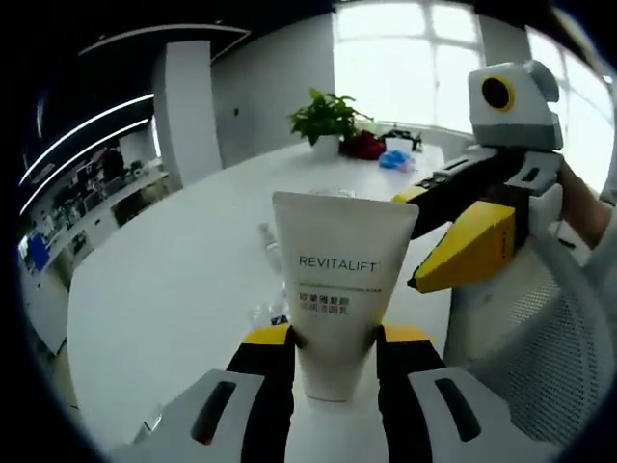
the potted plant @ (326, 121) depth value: 792 millimeters.
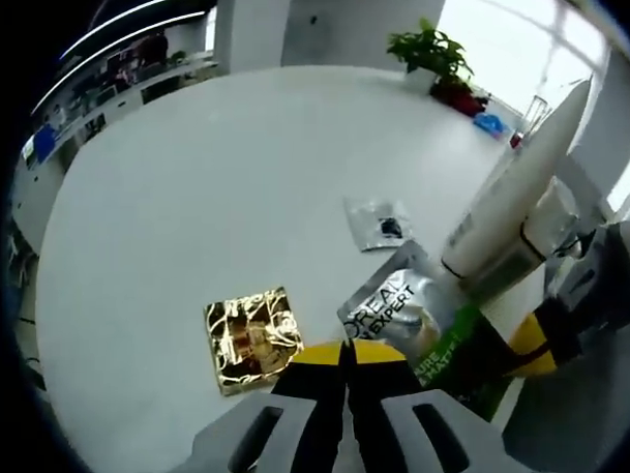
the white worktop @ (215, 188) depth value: 218 millimeters.
